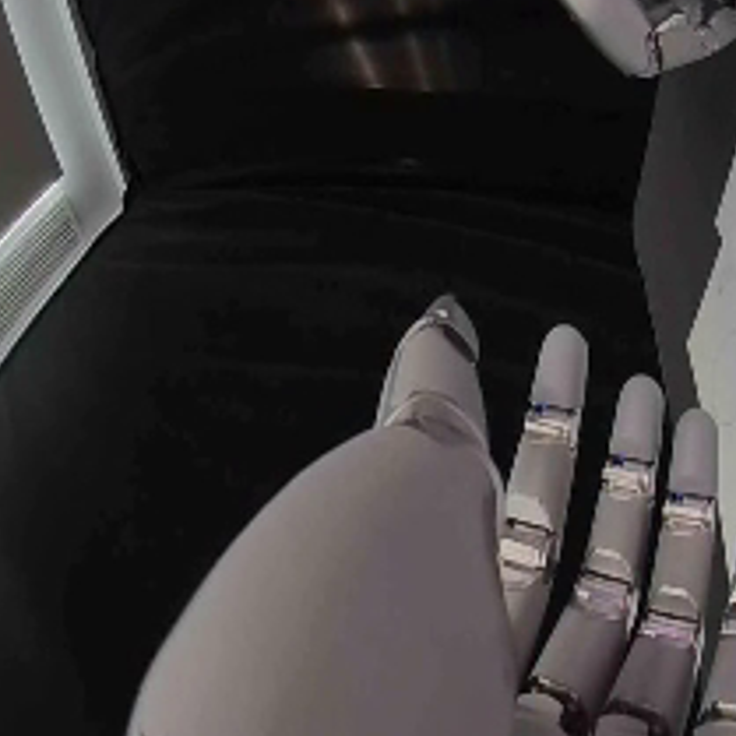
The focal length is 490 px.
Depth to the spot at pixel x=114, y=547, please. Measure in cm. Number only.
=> 87.0
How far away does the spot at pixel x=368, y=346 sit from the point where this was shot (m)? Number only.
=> 1.048
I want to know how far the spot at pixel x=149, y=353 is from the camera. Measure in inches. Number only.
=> 46.5
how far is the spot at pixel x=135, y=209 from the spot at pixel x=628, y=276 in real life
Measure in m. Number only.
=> 1.639
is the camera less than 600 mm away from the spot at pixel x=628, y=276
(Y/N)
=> N
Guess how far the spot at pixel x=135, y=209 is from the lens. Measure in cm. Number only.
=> 166.6
